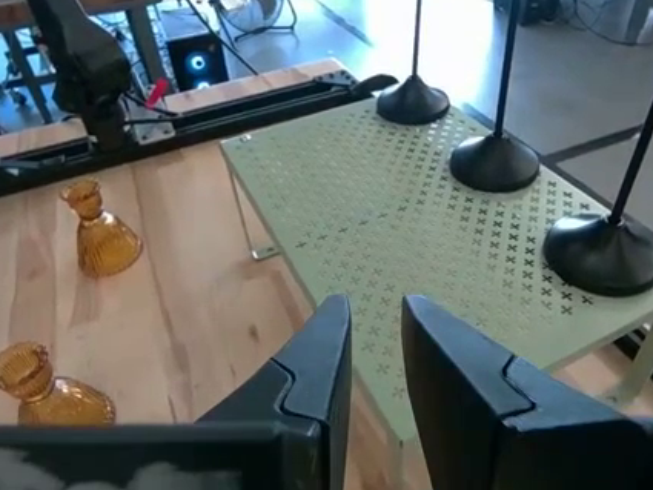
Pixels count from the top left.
camera to the spot at pixel (601,33) distance pls
Report lengths in millimeters.
3132 mm.

What distance is the spot at pixel (43,83) from the camera at (millimeters)?
2680 mm.

So how far away from us is the spot at pixel (56,294) in this picture (millimeters)?
522 mm.

How distant is the spot at pixel (438,123) from the spot at pixel (56,294) (millimeters)?
420 mm.

From the camera's point of view, is the spot at pixel (438,123) or the spot at pixel (42,109) farther away?
The spot at pixel (42,109).

Checking: how far is the spot at pixel (567,234) from my camera right now (millimeters)?
309 mm.

distance camera the spot at pixel (536,238)
Report lengths in millimeters.
330 mm.

